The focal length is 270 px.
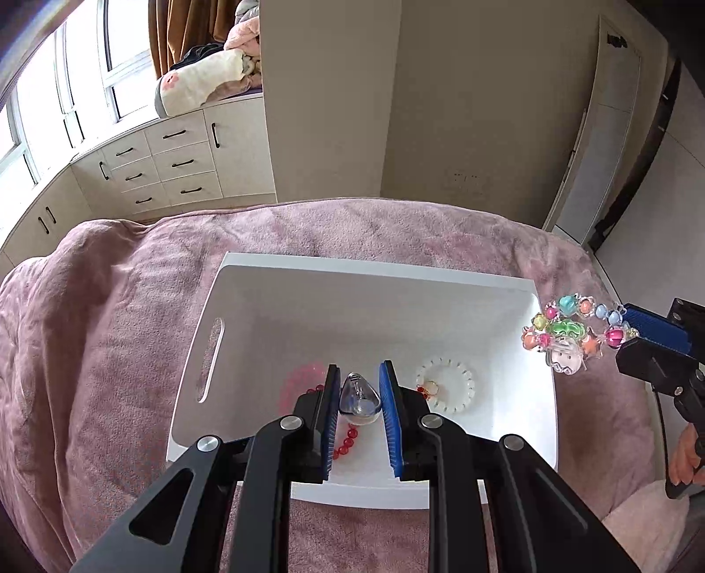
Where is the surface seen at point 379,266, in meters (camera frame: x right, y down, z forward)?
(0.020, -0.030, 0.217)

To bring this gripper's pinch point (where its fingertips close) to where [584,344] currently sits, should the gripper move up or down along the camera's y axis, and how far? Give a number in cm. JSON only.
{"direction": "up", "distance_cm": 1.7}

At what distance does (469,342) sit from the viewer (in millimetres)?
281

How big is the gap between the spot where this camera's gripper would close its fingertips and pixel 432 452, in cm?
6.5

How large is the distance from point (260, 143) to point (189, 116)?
390 millimetres

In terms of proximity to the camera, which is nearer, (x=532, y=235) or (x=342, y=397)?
(x=342, y=397)

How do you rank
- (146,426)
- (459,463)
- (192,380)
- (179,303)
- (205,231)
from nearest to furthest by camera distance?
(459,463)
(192,380)
(146,426)
(179,303)
(205,231)

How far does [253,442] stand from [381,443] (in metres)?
0.202

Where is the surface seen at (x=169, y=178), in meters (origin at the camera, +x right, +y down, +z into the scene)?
(-0.991, -0.671, 1.082)

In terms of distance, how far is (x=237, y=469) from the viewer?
0.065 m

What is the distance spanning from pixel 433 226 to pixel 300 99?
610 millimetres

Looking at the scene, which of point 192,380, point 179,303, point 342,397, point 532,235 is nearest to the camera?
point 342,397

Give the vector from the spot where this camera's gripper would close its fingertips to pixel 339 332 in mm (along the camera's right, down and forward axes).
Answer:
(-17, -4, 164)

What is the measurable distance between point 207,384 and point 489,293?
26.0cm

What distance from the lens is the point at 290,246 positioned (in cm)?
35.3

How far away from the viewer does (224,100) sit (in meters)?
0.803

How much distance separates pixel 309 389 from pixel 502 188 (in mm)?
1184

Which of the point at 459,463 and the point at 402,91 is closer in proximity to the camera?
the point at 459,463

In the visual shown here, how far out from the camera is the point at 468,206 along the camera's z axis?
1.090m

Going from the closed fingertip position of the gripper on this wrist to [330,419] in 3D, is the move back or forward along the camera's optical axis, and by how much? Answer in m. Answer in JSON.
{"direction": "back", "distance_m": 0.045}

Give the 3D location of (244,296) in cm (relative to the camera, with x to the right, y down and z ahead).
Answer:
(-11.0, -0.8, 25.3)

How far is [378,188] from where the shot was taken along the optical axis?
3.015 ft

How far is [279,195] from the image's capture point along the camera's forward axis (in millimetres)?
922

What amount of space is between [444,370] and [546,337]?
0.601 feet

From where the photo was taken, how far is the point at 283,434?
0.239 feet

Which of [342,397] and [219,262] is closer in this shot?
[342,397]

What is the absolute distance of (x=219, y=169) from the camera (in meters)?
1.105
